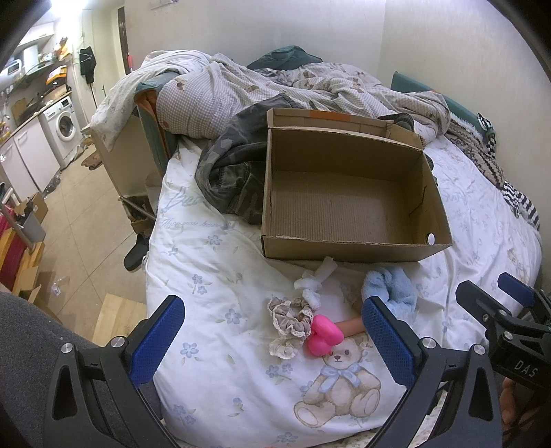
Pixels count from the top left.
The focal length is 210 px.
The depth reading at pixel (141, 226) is 87.2 centimetres.
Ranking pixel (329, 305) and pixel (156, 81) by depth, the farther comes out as pixel (156, 81).
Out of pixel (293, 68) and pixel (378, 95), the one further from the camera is pixel (293, 68).
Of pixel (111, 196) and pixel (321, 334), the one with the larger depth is pixel (111, 196).
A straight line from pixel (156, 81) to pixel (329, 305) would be 65.0 centimetres long.
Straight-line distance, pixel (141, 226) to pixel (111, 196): 59.7 centimetres.
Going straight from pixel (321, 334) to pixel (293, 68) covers 159.0 centimetres.
